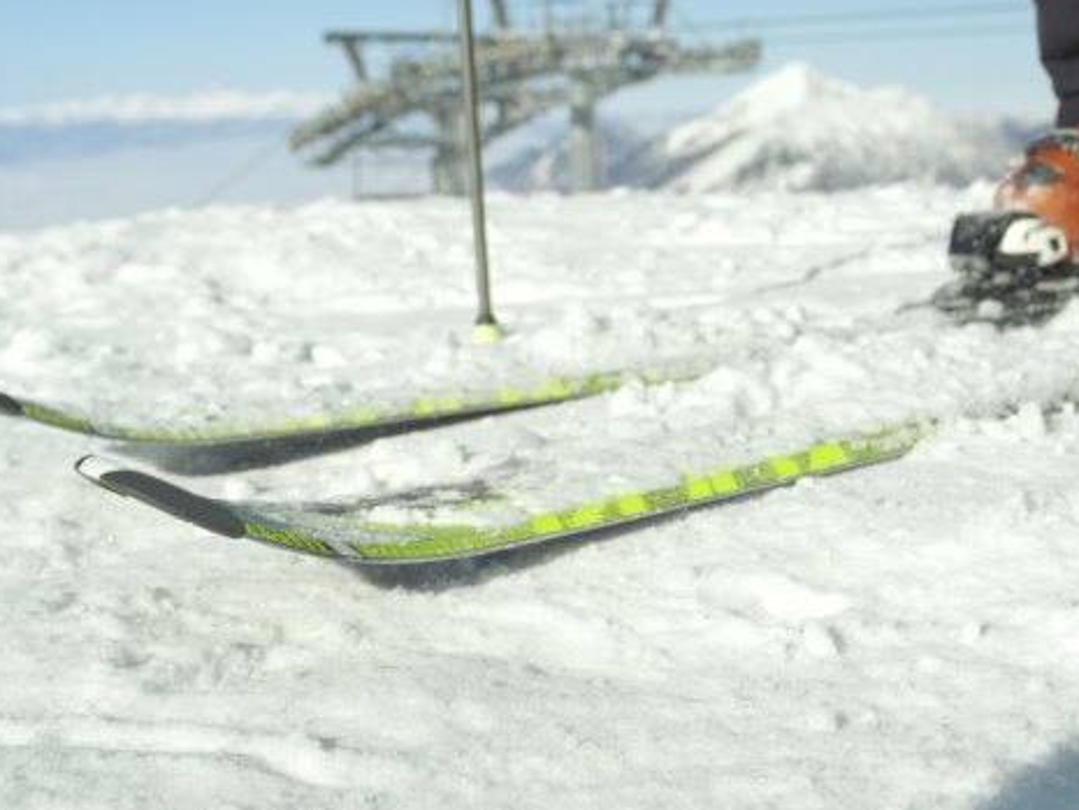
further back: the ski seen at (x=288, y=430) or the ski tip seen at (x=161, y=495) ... ski
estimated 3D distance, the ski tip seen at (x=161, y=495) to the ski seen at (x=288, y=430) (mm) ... 362
